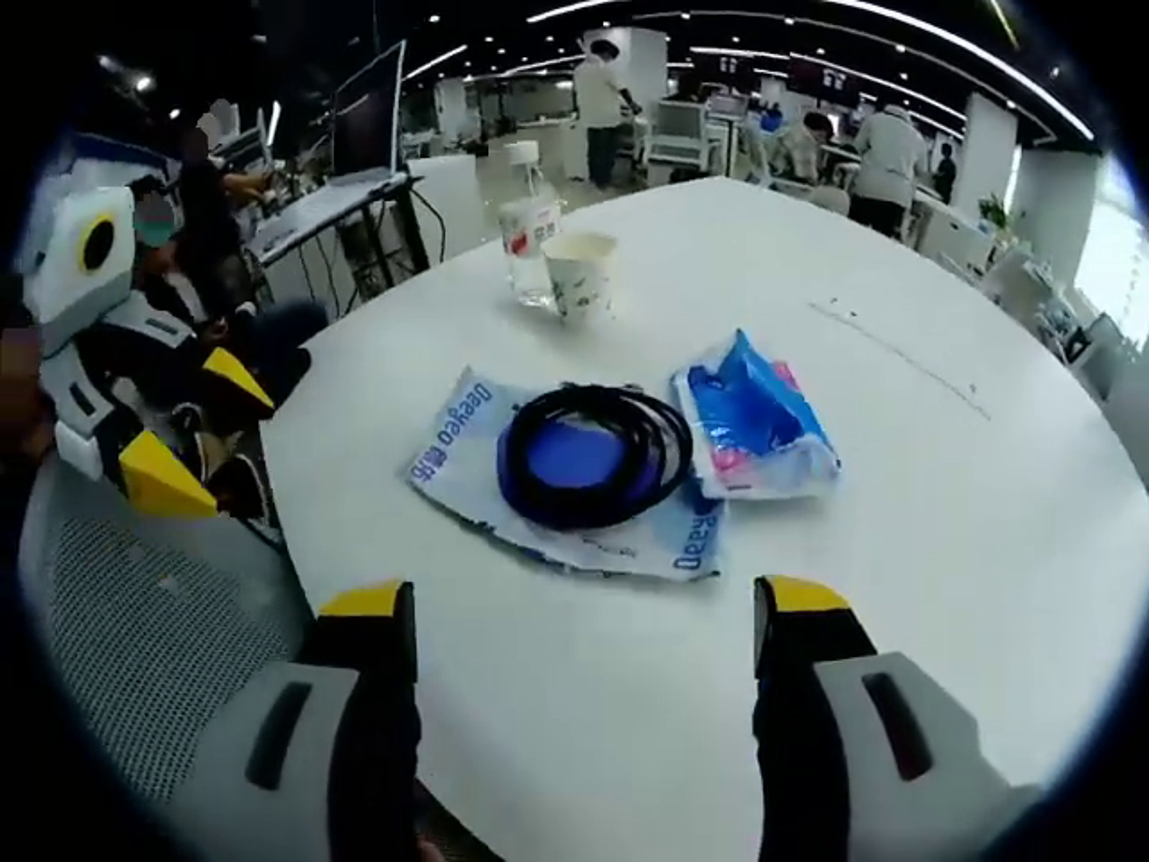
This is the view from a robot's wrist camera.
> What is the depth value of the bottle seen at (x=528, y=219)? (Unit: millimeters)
310
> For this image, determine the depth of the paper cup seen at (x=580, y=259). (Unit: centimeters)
28.9
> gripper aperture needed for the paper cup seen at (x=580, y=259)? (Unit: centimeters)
5.2
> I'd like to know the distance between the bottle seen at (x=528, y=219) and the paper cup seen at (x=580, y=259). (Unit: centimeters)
7.4
